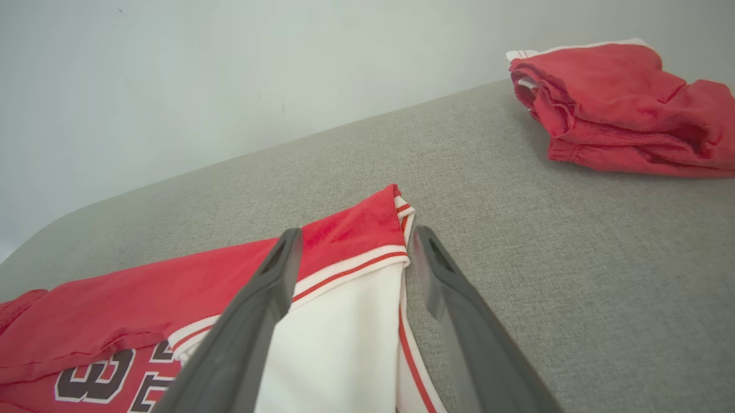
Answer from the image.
Question: Check if the spot at (x=444, y=98) is closer to camera than the spot at (x=326, y=362).
1. Yes
2. No
Answer: 2

Question: How far is the spot at (x=70, y=388) from where the picture was taken?
1. 335 mm
2. 203 mm
Answer: 2

Question: Estimate how far from the lens the spot at (x=202, y=195) is.
1. 251 mm
2. 176 mm
3. 358 mm
Answer: 3

Question: Tell me whether the spot at (x=660, y=342) is closer to the camera than the spot at (x=453, y=215).
1. Yes
2. No
Answer: 1

